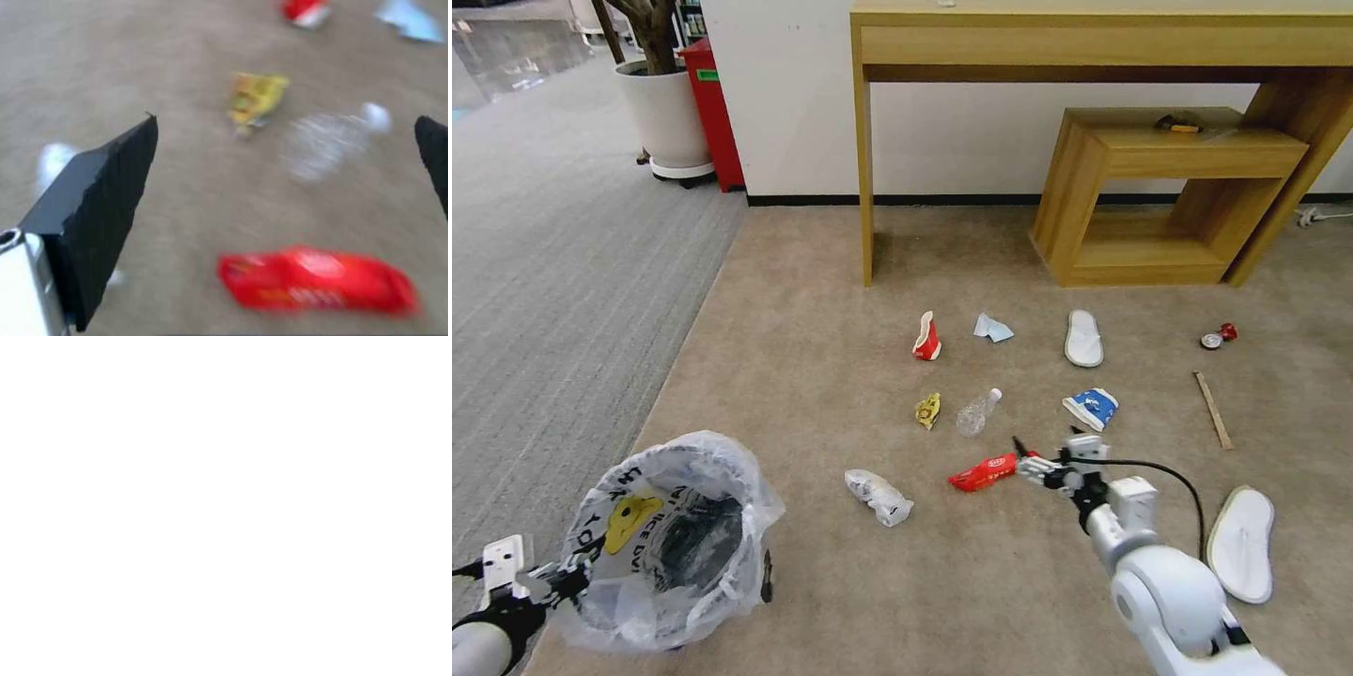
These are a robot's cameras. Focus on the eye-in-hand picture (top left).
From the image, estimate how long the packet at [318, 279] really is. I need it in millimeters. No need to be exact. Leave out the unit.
211
